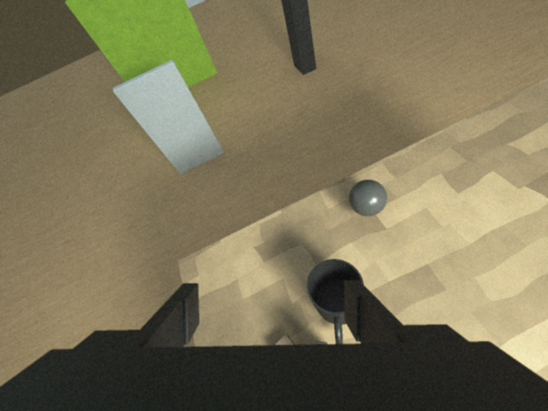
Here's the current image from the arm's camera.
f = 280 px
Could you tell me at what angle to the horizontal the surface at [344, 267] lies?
89°
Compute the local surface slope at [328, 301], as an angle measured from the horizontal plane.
0°
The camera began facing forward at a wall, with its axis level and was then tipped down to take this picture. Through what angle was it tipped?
54°
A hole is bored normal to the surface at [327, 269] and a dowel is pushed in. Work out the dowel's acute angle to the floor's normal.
89°
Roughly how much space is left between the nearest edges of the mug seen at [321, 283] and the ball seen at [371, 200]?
0.126 m
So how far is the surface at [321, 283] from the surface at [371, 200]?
0.181 m
